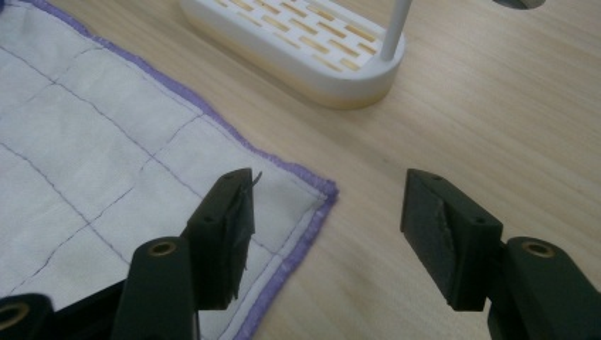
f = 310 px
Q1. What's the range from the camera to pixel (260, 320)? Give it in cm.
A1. 13.2 centimetres

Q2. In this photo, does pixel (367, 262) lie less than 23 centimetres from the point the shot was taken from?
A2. yes

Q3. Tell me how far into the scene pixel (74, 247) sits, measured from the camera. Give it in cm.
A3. 14.7 centimetres

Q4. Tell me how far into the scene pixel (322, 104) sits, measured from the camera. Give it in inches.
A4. 7.2 inches

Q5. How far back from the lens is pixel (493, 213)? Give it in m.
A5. 0.154 metres

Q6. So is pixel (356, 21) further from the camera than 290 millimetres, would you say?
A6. no

